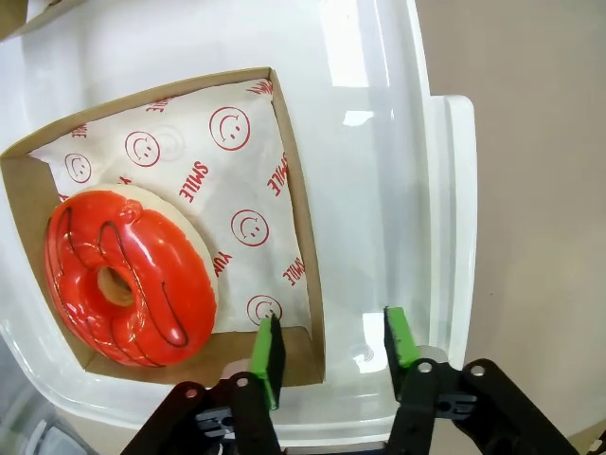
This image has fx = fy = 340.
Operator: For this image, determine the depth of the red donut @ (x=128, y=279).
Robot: about 129 mm
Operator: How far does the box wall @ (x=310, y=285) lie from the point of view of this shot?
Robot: about 151 mm
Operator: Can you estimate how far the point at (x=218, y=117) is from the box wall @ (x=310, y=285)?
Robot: about 82 mm
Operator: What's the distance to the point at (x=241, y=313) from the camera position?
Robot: about 166 mm
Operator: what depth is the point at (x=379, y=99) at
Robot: about 123 mm
